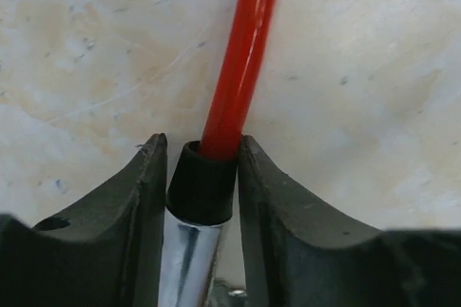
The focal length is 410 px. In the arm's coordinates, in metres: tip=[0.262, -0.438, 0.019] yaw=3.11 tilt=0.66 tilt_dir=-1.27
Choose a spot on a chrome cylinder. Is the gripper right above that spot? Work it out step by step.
Chrome cylinder: at (189, 239)
Where the gripper would land: (203, 147)
Gap right in the image: about 0.000 m
Gap up in the image: about -0.026 m
Image right, in the arm's axes = (cos(yaw), sin(yaw)) = (cos(3.11), sin(3.11)) = (-1.000, 0.032)
Image up, in the arm's axes = (-sin(yaw), cos(yaw)) = (-0.032, -1.000)
Move = gap right * image right + gap up * image up = 0.000 * (-1.000, 0.032) + (-0.026) * (-0.032, -1.000) = (0.001, 0.026) m
Target = tip + move = (0.262, -0.438) + (0.001, 0.026) = (0.263, -0.412) m
Distance to move = sqrt(0.001^2 + 0.026^2) = 0.026 m
Lined up (within 0.02 m)? 0.026 >= 0.02, so no
